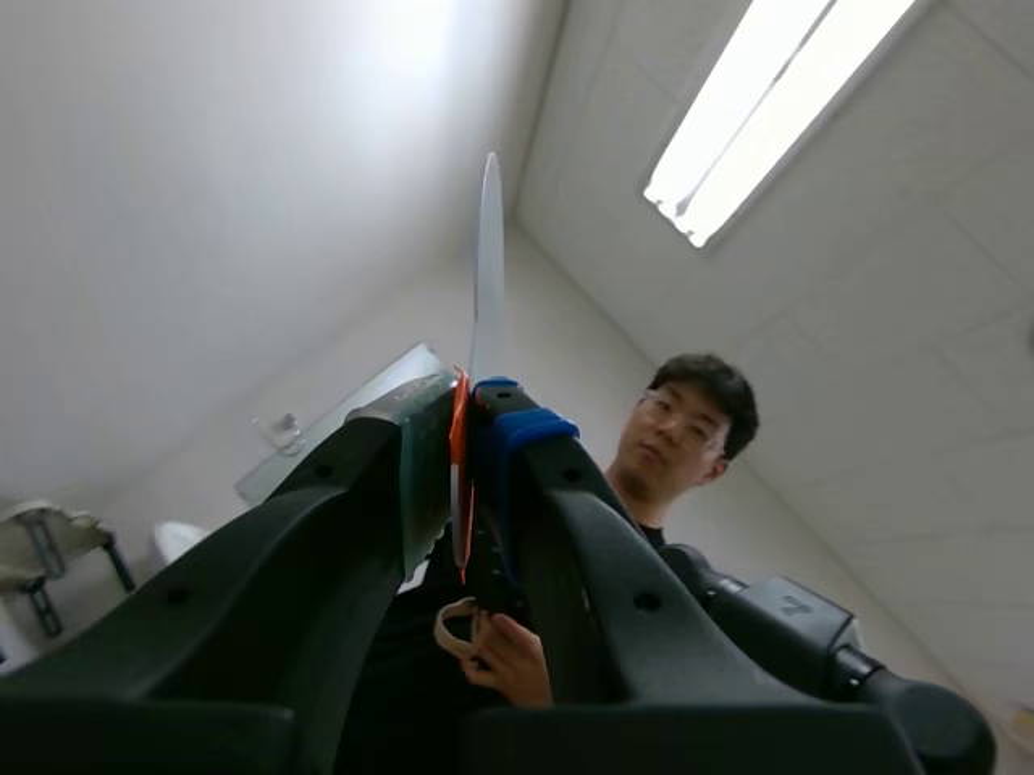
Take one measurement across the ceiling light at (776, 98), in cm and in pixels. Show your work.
Actual size ~ 26.6 cm
Endpoints: (722, 52), (808, 125)
Apparent size = sqrt((808 - 722)**2 + (125 - 52)**2) = 113 px
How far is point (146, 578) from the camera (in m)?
2.214
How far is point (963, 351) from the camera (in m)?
1.511
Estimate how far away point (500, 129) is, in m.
2.070
